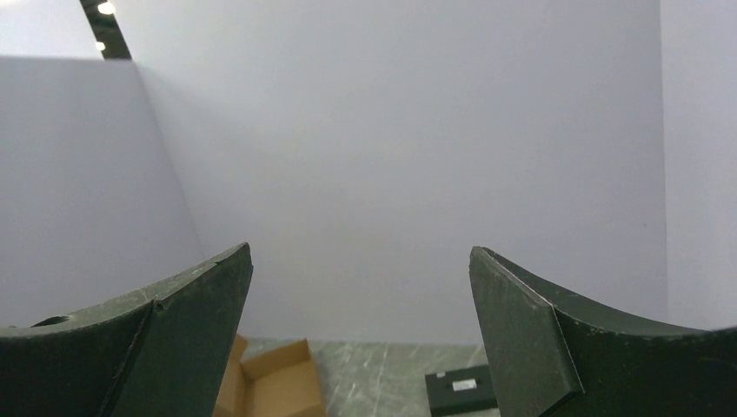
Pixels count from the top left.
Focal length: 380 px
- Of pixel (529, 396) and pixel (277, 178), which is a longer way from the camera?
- Pixel (277, 178)
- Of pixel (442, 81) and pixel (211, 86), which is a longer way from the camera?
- Pixel (211, 86)
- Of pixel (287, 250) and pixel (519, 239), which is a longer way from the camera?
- Pixel (287, 250)
